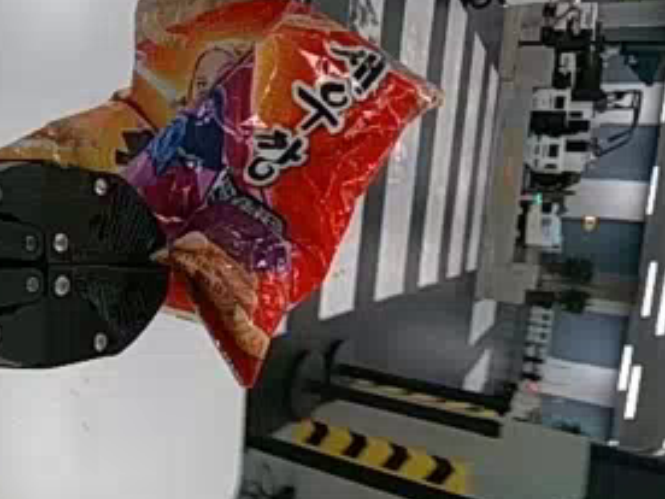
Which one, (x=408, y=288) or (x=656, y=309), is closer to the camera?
(x=408, y=288)

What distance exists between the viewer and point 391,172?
124.62 inches

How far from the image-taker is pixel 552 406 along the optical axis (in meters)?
13.058

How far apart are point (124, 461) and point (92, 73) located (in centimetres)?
31.4

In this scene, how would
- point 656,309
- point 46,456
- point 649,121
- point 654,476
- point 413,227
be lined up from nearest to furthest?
point 46,456
point 654,476
point 413,227
point 656,309
point 649,121

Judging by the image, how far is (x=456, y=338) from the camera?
570.3 centimetres

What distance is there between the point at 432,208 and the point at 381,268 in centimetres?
109.7

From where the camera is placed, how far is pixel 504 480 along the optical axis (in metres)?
2.114

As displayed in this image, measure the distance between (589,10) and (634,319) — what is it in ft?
24.407

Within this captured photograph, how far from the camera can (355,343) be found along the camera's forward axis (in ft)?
9.811

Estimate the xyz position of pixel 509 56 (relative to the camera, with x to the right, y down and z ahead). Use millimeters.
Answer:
(2035, -2218, 6060)

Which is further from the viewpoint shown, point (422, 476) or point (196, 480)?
point (422, 476)

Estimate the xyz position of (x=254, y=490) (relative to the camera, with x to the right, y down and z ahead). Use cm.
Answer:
(-32.0, 98.6, 210.9)

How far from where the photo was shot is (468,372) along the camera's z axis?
22.326ft

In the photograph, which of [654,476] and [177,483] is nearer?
[177,483]

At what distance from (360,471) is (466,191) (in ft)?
13.377

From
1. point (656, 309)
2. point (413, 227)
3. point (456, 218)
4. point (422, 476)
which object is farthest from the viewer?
point (656, 309)

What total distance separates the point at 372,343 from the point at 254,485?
132.0cm

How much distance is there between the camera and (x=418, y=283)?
13.101 feet

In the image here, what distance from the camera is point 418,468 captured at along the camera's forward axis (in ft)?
7.052

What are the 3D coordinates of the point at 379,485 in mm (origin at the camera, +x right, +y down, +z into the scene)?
(127, 642, 1406)

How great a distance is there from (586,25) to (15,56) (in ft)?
30.971

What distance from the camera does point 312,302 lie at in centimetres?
242.8
